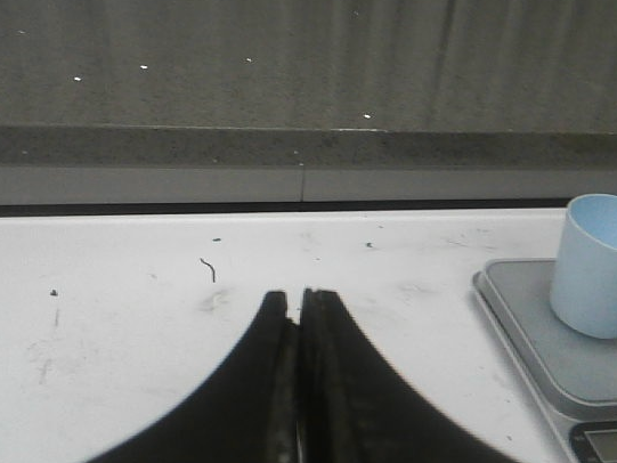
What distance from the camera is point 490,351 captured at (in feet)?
1.452

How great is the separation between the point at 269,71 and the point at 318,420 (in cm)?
60.0

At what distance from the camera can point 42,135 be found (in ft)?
1.612

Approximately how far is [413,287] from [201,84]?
30.6 centimetres

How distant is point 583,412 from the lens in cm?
36.6

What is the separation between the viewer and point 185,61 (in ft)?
2.122

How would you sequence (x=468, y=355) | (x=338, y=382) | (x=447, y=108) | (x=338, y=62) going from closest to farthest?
(x=338, y=382), (x=468, y=355), (x=447, y=108), (x=338, y=62)

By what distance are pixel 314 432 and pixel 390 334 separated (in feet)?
1.217

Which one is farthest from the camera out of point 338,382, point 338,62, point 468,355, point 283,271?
point 338,62

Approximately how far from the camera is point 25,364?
1.297 ft

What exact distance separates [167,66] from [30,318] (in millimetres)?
323

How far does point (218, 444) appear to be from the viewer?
0.063 meters

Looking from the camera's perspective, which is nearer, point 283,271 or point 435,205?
point 283,271

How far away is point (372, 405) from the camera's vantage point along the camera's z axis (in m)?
0.074

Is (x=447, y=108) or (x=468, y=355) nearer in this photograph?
(x=468, y=355)

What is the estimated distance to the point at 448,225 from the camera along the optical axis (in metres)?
0.585

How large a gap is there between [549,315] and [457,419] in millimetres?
108

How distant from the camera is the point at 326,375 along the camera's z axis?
0.276 ft

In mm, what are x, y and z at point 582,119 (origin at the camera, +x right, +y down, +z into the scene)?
(293, -121, 601)

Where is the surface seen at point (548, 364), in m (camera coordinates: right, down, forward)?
(0.161, 0.089, 0.386)

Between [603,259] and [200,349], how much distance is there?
28.4 cm

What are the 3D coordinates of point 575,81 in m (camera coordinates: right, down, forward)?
(0.334, -0.188, 0.701)

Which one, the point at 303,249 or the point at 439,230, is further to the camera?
the point at 439,230
